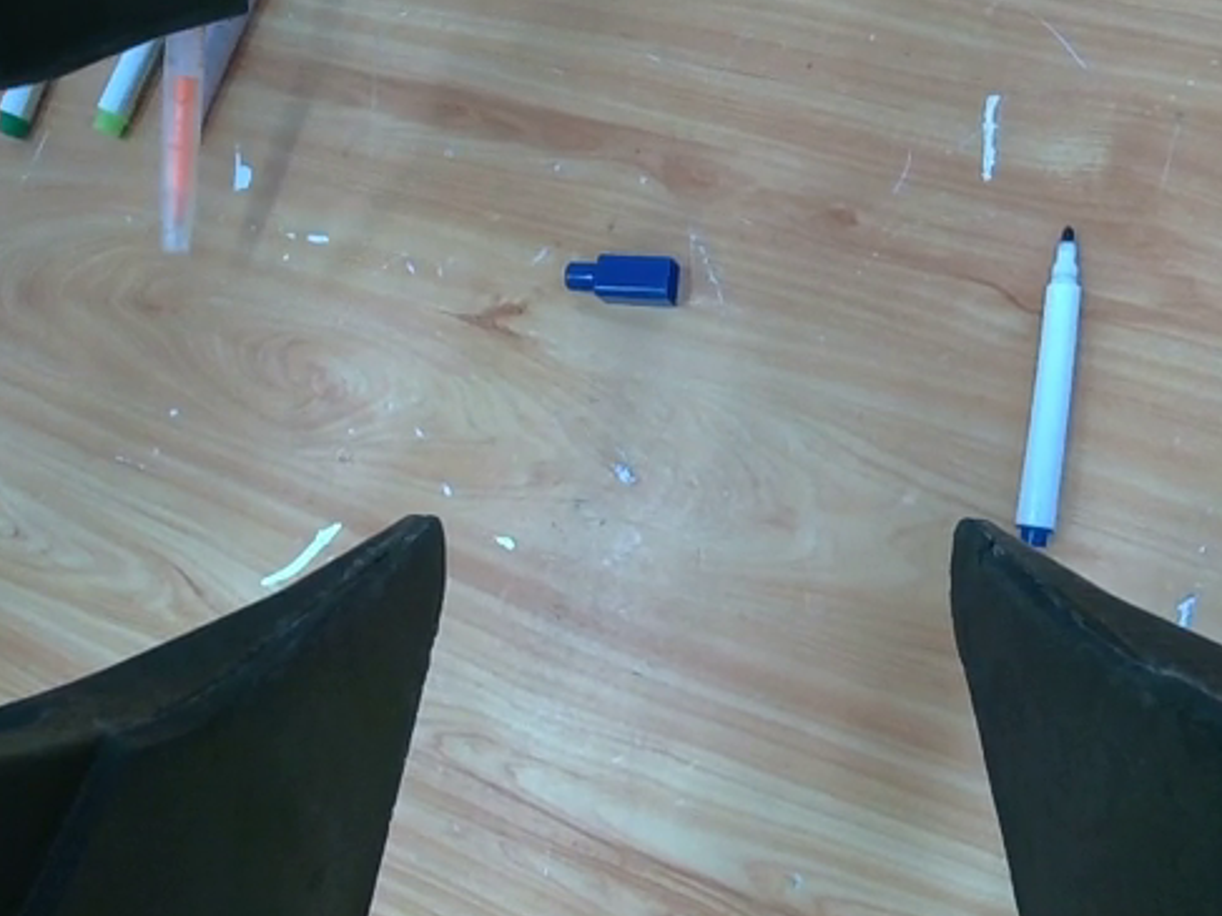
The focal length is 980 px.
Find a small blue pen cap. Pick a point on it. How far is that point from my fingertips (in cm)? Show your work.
Where the fingertips would meet: at (660, 539), depth ≈ 14.9 cm
Small blue pen cap: at (623, 279), depth ≈ 28.9 cm
Ahead = object depth - fingertip depth = 28.9 - 14.9 = 14.0 cm
Right of the fingertips ≈ -1.7 cm
Down from the fingertips ≈ -5.8 cm
Straight-line distance = sqrt(ahead^2 + right^2 + down^2) = sqrt(14.0^2 + (-1.7)^2 + (-5.8)^2) = 15.2 cm
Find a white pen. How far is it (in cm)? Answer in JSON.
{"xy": [1057, 330], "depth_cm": 26.2}
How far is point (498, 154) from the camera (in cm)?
31.8
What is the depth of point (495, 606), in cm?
29.6
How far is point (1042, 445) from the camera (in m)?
0.26
